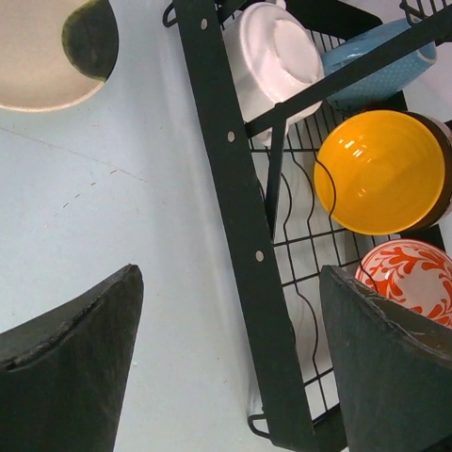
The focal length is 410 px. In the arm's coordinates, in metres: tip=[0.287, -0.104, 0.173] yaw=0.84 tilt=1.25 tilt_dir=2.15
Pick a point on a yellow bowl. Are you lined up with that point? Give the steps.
Yellow bowl: pixel (379, 169)
Going straight down, the gripper lands at: (79, 306)
Gap right in the image ≈ 0.270 m
Gap up in the image ≈ 0.150 m
Image right, in the arm's axes = (cos(yaw), sin(yaw)) = (cos(0.84), sin(0.84)) = (0.667, 0.745)
Image up, in the arm's axes = (-sin(yaw), cos(yaw)) = (-0.745, 0.667)
Move = gap right * image right + gap up * image up = 0.270 * (0.667, 0.745) + 0.150 * (-0.745, 0.667) = (0.068, 0.301) m
Goal = tip + move = (0.287, -0.104) + (0.068, 0.301) = (0.355, 0.197) m
Length of the move = sqrt(0.068^2 + 0.301^2) = 0.309 m
Lined up (within 0.02 m)? 0.309 >= 0.02, so no
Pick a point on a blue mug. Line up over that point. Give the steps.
Blue mug: pixel (381, 85)
Going straight down, the gripper lands at: (79, 306)
Gap right in the image ≈ 0.259 m
Gap up in the image ≈ 0.237 m
Image right, in the arm's axes = (cos(yaw), sin(yaw)) = (cos(0.84), sin(0.84)) = (0.667, 0.745)
Image up, in the arm's axes = (-sin(yaw), cos(yaw)) = (-0.745, 0.667)
Move = gap right * image right + gap up * image up = 0.259 * (0.667, 0.745) + 0.237 * (-0.745, 0.667) = (-0.004, 0.351) m
Goal = tip + move = (0.287, -0.104) + (-0.004, 0.351) = (0.283, 0.247) m
Length of the move = sqrt((-0.004)^2 + 0.351^2) = 0.351 m
Lined up to begin with (within 0.02 m)? 0.351 >= 0.02, so no
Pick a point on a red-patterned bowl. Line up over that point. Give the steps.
Red-patterned bowl: pixel (411, 273)
Going straight down, the gripper lands at: (79, 306)
Gap right in the image ≈ 0.338 m
Gap up in the image ≈ 0.049 m
Image right, in the arm's axes = (cos(yaw), sin(yaw)) = (cos(0.84), sin(0.84)) = (0.667, 0.745)
Image up, in the arm's axes = (-sin(yaw), cos(yaw)) = (-0.745, 0.667)
Move = gap right * image right + gap up * image up = 0.338 * (0.667, 0.745) + 0.049 * (-0.745, 0.667) = (0.189, 0.284) m
Goal = tip + move = (0.287, -0.104) + (0.189, 0.284) = (0.476, 0.180) m
Length of the move = sqrt(0.189^2 + 0.284^2) = 0.341 m
Lined up to begin with (within 0.02 m)? 0.341 >= 0.02, so no
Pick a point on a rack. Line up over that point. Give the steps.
Rack: pixel (287, 239)
Going straight down, the gripper lands at: (79, 306)
Gap right in the image ≈ 0.178 m
Gap up in the image ≈ 0.070 m
Image right, in the arm's axes = (cos(yaw), sin(yaw)) = (cos(0.84), sin(0.84)) = (0.667, 0.745)
Image up, in the arm's axes = (-sin(yaw), cos(yaw)) = (-0.745, 0.667)
Move = gap right * image right + gap up * image up = 0.178 * (0.667, 0.745) + 0.070 * (-0.745, 0.667) = (0.067, 0.179) m
Goal = tip + move = (0.287, -0.104) + (0.067, 0.179) = (0.354, 0.075) m
Length of the move = sqrt(0.067^2 + 0.179^2) = 0.191 m
Lined up to begin with (within 0.02 m)? 0.191 >= 0.02, so no
